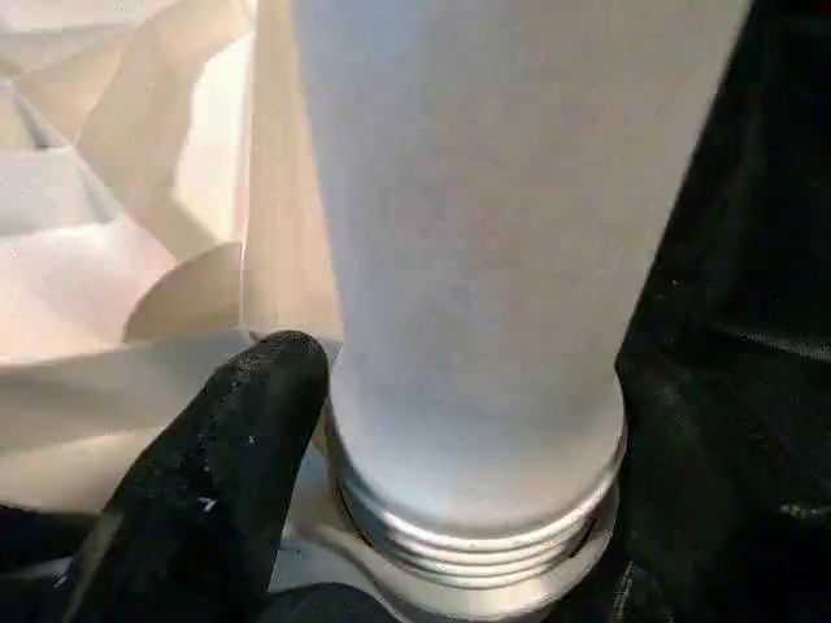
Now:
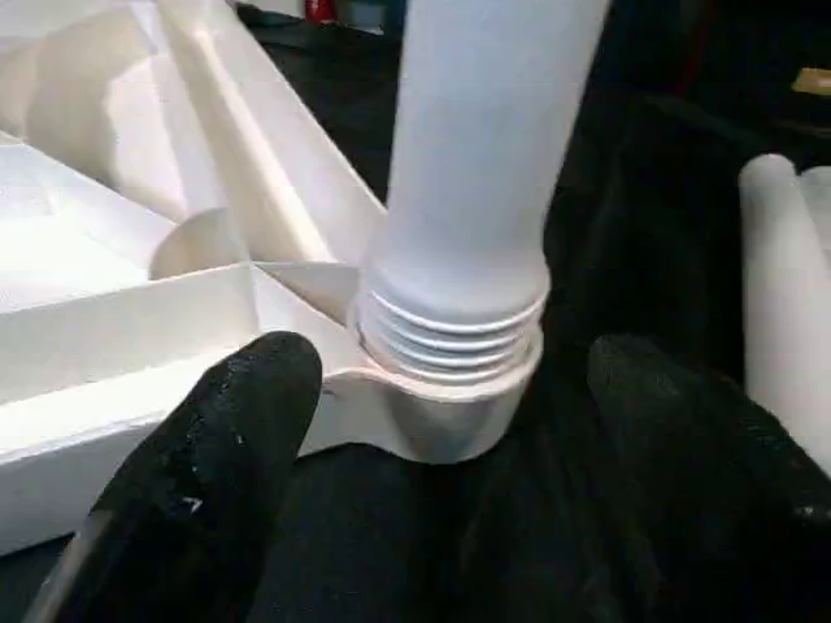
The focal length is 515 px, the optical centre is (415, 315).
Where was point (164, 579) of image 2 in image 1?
on the gripper
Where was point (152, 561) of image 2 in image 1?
on the gripper
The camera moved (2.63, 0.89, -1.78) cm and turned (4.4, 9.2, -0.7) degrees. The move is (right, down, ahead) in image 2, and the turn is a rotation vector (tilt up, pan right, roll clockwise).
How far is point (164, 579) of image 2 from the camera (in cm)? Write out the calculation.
Same point in image 1: it moves with the camera, so can't triangulate
Estimated depth ≈ 6.4 cm
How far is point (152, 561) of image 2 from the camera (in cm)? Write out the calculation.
Same point in image 1: it moves with the camera, so can't triangulate
Estimated depth ≈ 6.2 cm
